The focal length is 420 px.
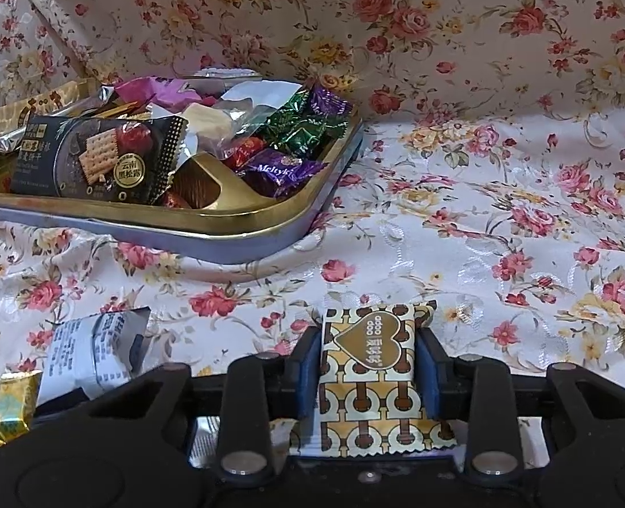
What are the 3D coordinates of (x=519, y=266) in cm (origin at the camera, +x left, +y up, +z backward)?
(-9.9, -0.7, -19.1)

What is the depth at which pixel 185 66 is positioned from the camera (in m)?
0.37

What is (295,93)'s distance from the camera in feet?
0.79

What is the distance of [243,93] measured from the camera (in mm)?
276

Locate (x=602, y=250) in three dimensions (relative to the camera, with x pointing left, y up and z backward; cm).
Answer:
(-15.0, 0.0, -18.6)

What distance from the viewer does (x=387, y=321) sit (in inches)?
5.35

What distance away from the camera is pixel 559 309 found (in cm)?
17.4

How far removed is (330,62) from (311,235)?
0.18m

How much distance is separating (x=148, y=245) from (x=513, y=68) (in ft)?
0.88

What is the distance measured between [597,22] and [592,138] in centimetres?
8.7

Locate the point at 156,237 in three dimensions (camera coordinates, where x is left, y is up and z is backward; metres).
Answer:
(0.077, 0.007, -0.203)

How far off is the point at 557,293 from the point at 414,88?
8.00 inches

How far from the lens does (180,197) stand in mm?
224

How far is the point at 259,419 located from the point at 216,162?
0.17 m

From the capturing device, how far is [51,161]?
0.762ft

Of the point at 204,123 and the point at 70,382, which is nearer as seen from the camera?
the point at 70,382

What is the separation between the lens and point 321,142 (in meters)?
0.25

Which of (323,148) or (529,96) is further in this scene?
(529,96)

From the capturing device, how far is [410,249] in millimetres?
207

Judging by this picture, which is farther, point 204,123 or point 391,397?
point 204,123

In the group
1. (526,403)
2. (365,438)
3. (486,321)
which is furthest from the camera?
(486,321)

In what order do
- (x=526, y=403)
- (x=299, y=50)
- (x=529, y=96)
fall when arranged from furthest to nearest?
1. (x=299, y=50)
2. (x=529, y=96)
3. (x=526, y=403)

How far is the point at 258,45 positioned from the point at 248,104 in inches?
4.25
